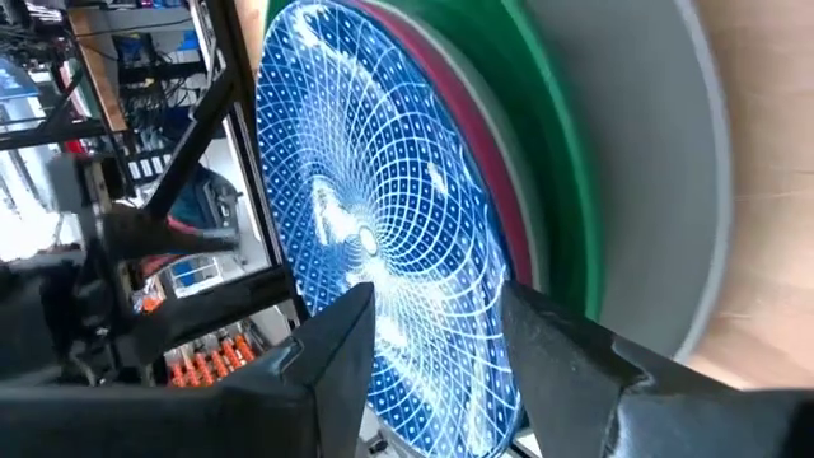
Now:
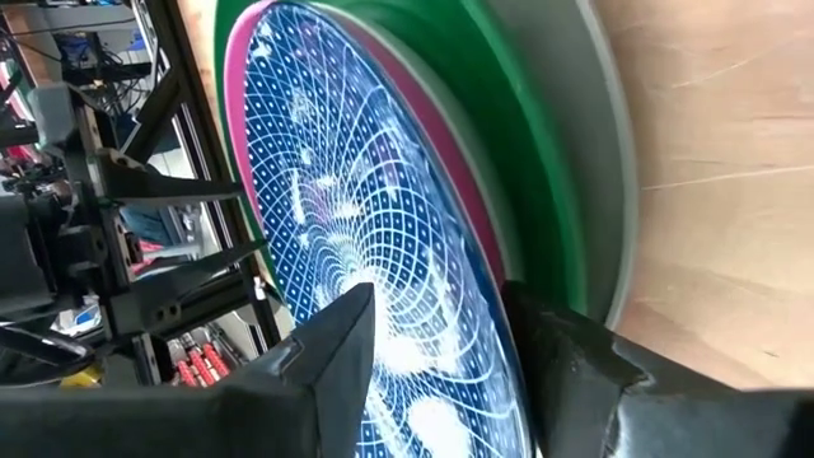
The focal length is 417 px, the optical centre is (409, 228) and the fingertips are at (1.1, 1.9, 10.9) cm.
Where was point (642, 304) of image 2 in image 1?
[726, 320]
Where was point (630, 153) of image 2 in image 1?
[723, 160]
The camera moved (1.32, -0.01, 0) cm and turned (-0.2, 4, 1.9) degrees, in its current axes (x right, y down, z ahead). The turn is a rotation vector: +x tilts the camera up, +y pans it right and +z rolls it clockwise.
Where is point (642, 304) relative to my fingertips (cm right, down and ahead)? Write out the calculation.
In image 1: (726, 320)
Lens distortion: small
Without the rotation = (726, 320) rotated by (0.2, -4, -1.9) degrees = (685, 304)
Disparity in x = 685 - 642 = 43 px
Pixels from centre = 685 - 409 = 276 px
Depth = (focal length × move right - pixels from centre × move ahead) / disparity = (417 × 1.32 - 276 × 0) / 43 = (550.44 - 0) / 43 = 550.44 / 43 = 12.8 cm
Right of the camera = (x - centre x) × depth / focal length = (642 - 409) × 12.8 / 417 = 7.2 cm
Down from the camera = (y - centre y) × depth / focal length = (304 - 228) × 12.8 / 417 = 2.3 cm
From the fingertips = (right, down, depth) - fingertips = (7.2, 2.3, 12.8) - (1.1, 1.9, 10.9) = (6.1, 0.4, 1.9) cm
Between the fingers? no
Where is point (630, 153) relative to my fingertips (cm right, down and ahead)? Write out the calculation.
In image 1: (723, 160)
Lens distortion: small
Without the rotation = (723, 160) rotated by (0.2, -4, -1.9) degrees = (677, 152)
Disparity in x = 677 - 630 = 47 px
Pixels from centre = 677 - 409 = 268 px
Depth = (focal length × move right - pixels from centre × move ahead) / disparity = (417 × 1.32 - 268 × 0) / 47 = (550.44 - 0) / 47 = 550.44 / 47 = 11.7 cm
Right of the camera = (x - centre x) × depth / focal length = (630 - 409) × 11.7 / 417 = 6.2 cm
Down from the camera = (y - centre y) × depth / focal length = (153 - 228) × 11.7 / 417 = -2.1 cm
From the fingertips = (right, down, depth) - fingertips = (6.2, -2.1, 11.7) - (1.1, 1.9, 10.9) = (5.1, -4.0, 0.8) cm
Between the fingers? no
